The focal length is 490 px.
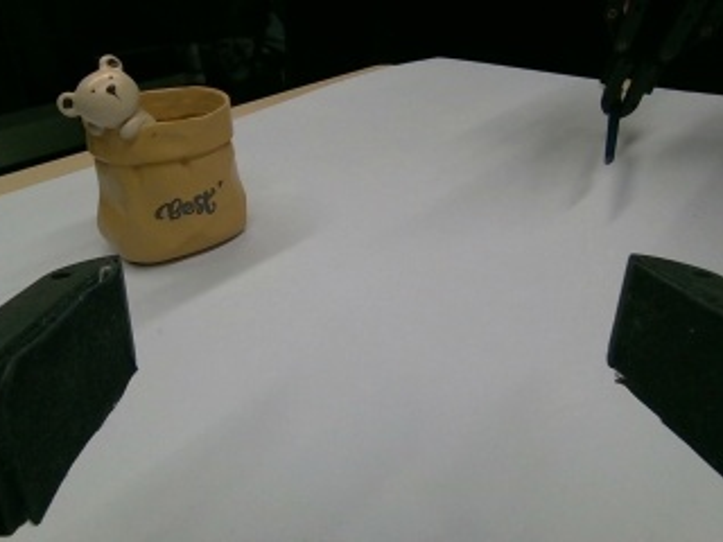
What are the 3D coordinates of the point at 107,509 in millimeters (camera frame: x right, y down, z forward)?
(-81, 76, 151)

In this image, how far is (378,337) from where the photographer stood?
21.8cm

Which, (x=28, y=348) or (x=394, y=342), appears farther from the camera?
(x=394, y=342)

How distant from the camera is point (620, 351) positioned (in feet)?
0.310

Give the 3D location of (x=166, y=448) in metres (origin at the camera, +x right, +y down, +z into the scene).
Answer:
(-0.070, 0.063, 0.170)

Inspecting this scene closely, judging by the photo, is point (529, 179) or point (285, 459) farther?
point (529, 179)

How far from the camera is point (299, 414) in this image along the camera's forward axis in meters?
0.183

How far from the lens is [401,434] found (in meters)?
0.176

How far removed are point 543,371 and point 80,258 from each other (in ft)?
0.821

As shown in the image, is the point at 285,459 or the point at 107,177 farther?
the point at 107,177

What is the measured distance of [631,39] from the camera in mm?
335

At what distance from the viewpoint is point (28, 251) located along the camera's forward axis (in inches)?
11.00

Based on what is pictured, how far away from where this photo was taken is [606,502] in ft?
0.513

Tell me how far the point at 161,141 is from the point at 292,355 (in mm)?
123

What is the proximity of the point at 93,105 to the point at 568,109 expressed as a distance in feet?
1.392

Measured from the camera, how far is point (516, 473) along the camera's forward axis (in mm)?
164

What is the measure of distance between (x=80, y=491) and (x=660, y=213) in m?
0.335

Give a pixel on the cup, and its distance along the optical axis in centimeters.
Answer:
[168,179], 24.3 centimeters
